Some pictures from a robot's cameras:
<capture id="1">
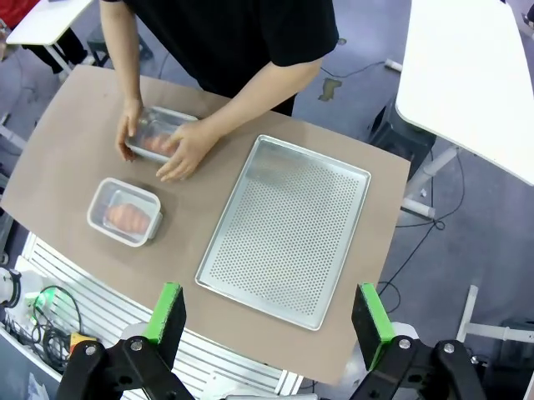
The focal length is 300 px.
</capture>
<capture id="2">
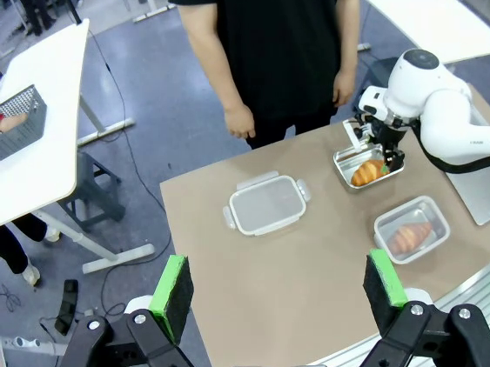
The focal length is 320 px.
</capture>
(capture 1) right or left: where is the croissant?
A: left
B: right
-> A
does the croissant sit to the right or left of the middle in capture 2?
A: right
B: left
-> A
